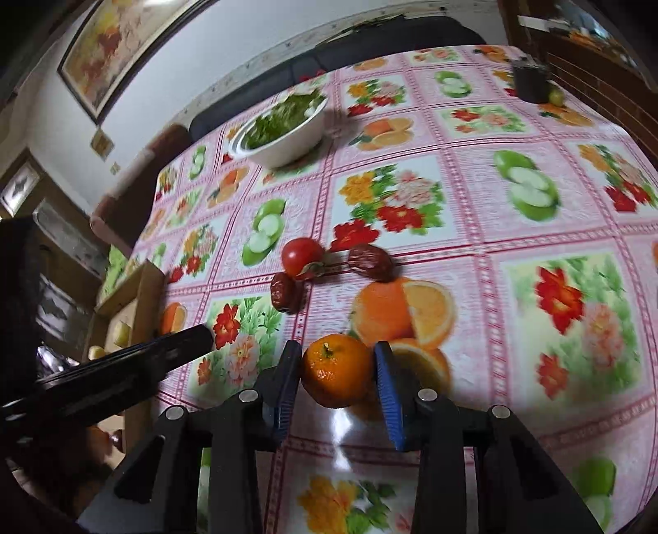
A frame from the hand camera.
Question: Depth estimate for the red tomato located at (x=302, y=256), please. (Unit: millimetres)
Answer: About 168 mm

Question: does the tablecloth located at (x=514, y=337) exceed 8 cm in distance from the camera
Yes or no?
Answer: Yes

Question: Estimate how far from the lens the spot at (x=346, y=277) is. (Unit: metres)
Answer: About 0.177 m

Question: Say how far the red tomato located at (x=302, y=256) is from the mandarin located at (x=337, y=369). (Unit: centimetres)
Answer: About 8.7 cm

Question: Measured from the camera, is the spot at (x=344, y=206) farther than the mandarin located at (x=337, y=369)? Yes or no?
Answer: Yes

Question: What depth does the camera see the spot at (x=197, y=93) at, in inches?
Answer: About 47.1 in

